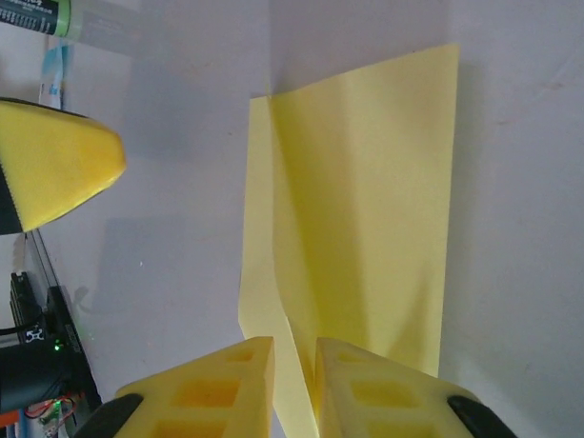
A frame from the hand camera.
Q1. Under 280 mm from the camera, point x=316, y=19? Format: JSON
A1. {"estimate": true}

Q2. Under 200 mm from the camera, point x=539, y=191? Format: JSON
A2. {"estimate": true}

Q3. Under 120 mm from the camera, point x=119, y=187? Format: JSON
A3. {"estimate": false}

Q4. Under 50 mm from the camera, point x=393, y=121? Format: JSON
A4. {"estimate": false}

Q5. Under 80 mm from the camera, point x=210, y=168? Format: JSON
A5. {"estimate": false}

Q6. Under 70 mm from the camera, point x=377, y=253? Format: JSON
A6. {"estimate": false}

